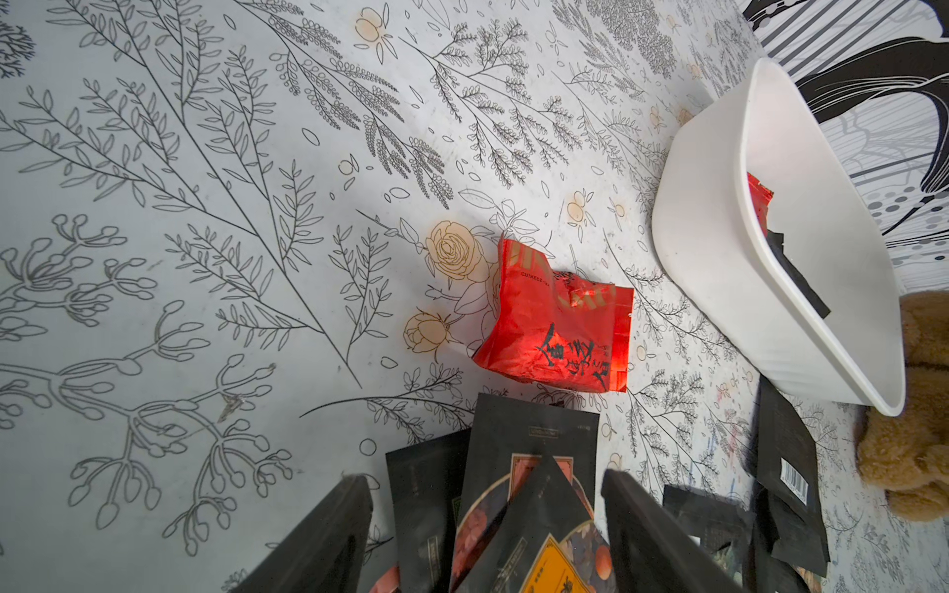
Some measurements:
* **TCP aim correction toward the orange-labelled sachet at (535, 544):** right by 2 centimetres and down by 5 centimetres
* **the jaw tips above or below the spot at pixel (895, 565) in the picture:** above
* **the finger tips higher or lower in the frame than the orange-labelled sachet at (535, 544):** higher
